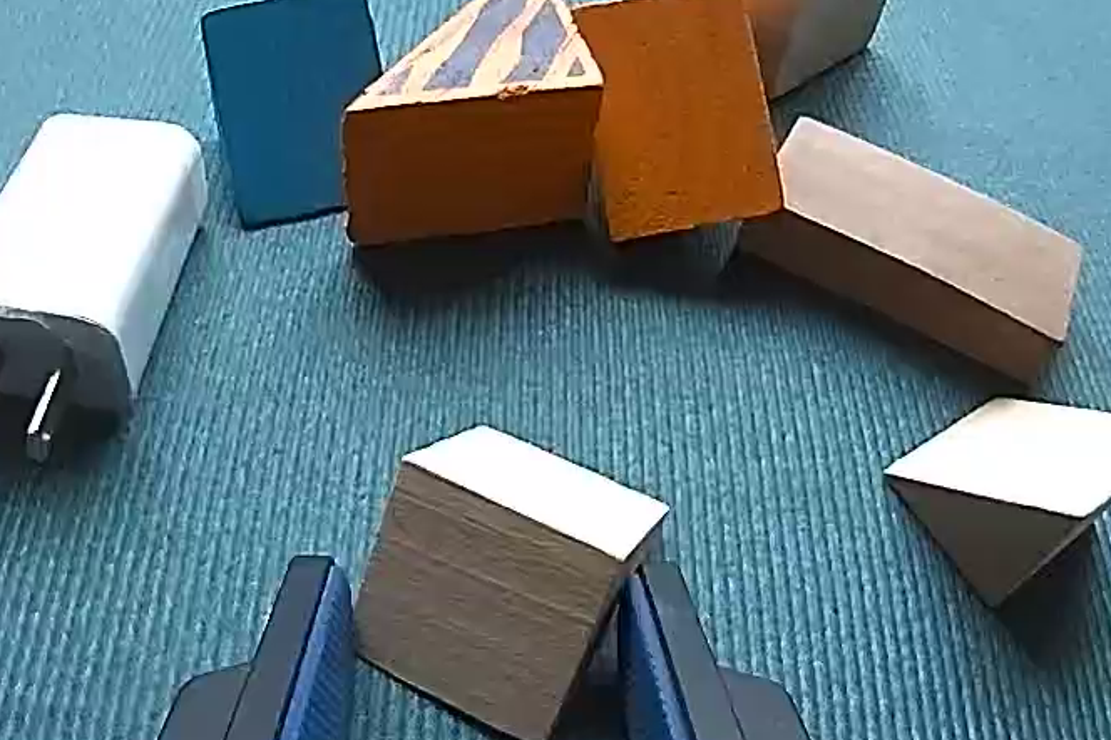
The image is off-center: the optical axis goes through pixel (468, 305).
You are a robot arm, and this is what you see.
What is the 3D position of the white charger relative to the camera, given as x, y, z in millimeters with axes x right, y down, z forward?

[-56, -7, 140]

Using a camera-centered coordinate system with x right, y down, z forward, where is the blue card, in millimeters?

[-32, -37, 174]

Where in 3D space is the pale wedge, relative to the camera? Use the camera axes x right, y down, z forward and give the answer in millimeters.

[77, 24, 125]

